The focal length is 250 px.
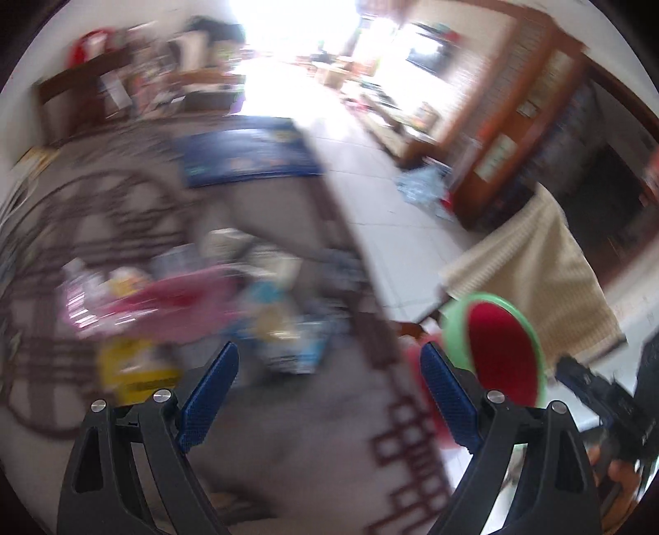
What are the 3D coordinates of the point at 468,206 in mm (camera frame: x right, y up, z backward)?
(1260, 644, -1998)

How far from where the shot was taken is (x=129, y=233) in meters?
0.256

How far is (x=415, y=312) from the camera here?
133.5 cm

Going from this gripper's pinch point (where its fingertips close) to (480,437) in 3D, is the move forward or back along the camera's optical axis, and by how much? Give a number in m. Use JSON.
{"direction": "back", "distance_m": 0.074}

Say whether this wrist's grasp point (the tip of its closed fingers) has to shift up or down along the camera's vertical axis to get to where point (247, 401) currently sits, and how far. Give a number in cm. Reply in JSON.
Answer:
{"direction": "down", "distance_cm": 8.3}

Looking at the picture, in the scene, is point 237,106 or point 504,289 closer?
point 504,289

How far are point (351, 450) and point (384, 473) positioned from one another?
0.161ft

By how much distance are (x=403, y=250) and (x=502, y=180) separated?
3.787ft

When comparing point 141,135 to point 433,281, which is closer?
point 141,135

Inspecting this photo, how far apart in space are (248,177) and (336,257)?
0.197 metres

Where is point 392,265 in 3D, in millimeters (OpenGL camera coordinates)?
(373, 71, -1478)

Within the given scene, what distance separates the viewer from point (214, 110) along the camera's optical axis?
1461 millimetres

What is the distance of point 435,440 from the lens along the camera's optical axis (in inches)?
9.33

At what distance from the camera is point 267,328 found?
8.61 inches

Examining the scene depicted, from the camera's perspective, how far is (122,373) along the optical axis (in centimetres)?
14.0

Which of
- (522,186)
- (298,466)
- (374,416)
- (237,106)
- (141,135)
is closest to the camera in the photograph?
(298,466)

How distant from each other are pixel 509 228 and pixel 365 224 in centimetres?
114.9

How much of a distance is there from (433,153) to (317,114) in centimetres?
140.1

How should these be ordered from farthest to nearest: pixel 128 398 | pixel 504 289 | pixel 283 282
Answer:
pixel 504 289, pixel 283 282, pixel 128 398

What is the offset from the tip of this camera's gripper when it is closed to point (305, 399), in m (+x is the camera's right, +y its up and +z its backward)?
(-0.024, -0.087, -0.100)

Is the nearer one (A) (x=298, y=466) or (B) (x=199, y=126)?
(A) (x=298, y=466)

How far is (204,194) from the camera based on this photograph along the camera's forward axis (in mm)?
333

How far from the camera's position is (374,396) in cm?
25.3

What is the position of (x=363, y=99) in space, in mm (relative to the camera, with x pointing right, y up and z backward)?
(428, 2251, -2614)

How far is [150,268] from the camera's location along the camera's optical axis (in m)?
0.246

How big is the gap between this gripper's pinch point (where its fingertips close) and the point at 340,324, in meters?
0.162

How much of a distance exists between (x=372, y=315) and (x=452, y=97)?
106.32 inches
